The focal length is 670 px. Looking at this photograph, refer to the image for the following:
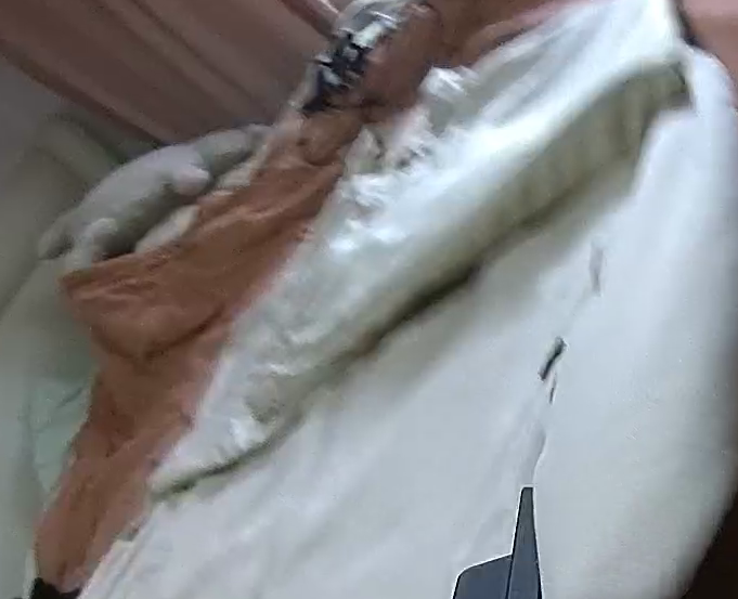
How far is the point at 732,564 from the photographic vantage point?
0.164 m

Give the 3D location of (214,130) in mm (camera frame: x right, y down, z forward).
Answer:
(-482, -495, 1931)

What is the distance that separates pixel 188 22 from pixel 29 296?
2.716 feet

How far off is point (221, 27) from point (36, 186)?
731 mm

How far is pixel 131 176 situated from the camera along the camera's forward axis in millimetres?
1469

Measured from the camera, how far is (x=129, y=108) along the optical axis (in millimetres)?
1913

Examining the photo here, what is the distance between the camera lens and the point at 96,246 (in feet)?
4.458

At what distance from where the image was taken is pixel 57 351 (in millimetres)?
1538

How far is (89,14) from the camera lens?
1.729 meters

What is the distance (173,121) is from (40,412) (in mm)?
940

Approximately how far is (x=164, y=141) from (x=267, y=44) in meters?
0.455

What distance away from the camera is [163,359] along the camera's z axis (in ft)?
3.936

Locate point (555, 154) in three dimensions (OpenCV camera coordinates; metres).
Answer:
(0.091, -0.074, 0.322)

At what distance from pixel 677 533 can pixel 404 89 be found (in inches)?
34.07

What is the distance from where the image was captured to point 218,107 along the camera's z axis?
1.882 m

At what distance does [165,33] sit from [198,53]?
0.397ft

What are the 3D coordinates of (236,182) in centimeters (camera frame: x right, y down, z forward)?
(-24.8, -21.0, 120.0)

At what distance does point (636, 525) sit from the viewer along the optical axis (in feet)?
0.293
